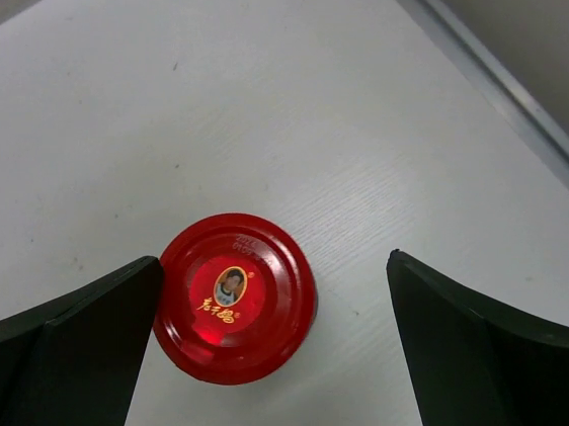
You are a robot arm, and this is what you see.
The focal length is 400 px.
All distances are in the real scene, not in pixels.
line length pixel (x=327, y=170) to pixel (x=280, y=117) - 59 mm
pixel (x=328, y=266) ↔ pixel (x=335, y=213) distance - 41 mm
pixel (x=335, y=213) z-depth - 299 mm
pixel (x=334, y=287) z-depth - 286 mm
